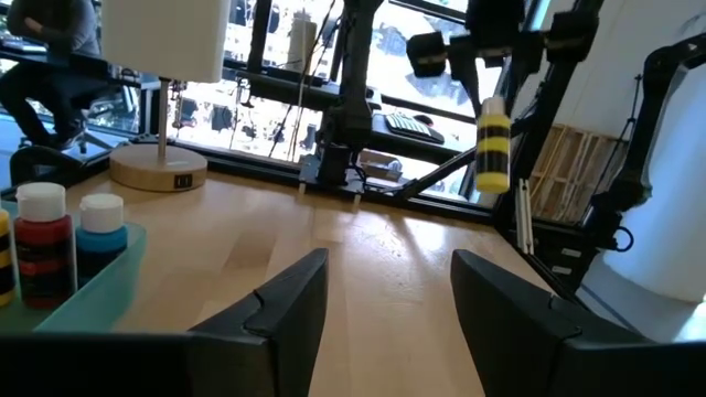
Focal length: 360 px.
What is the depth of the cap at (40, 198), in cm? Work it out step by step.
Actual size ≈ 3.0 cm
Edge pixels: (40, 183), (42, 222)
Apparent size = √((42 - 40)² + (222 - 183)²) = 39 px
Depth = focal length · actual size / apparent size = 360 · 3.0 / 39 = 27.7 cm
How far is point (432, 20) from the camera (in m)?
3.035
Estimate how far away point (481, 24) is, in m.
0.380
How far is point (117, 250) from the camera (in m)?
0.276
